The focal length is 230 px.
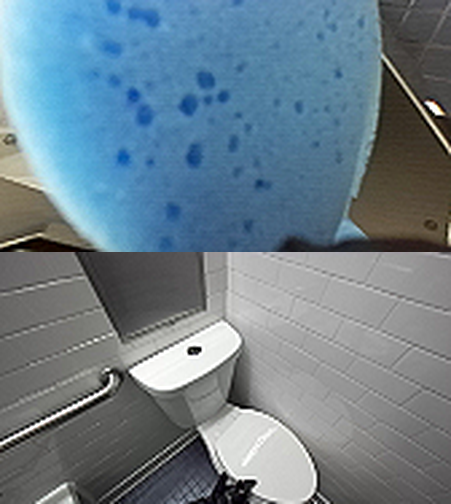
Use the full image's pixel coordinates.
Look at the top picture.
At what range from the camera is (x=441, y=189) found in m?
0.212

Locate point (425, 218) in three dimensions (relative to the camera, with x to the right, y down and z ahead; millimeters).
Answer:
(201, 88, 226)

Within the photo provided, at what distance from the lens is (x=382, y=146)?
220 millimetres

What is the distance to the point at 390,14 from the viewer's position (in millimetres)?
408

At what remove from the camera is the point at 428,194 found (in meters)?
0.218

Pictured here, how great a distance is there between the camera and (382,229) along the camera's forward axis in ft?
0.812

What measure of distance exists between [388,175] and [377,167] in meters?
0.013

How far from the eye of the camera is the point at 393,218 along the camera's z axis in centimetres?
23.9

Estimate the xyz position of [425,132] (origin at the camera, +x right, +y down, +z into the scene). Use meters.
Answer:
(0.183, 0.004, 0.206)

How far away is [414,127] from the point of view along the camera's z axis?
208 mm

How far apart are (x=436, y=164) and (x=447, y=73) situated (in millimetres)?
314

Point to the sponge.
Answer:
[194,127]

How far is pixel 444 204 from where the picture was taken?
21.5 cm

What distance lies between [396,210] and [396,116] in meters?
0.099

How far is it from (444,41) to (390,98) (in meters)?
0.320
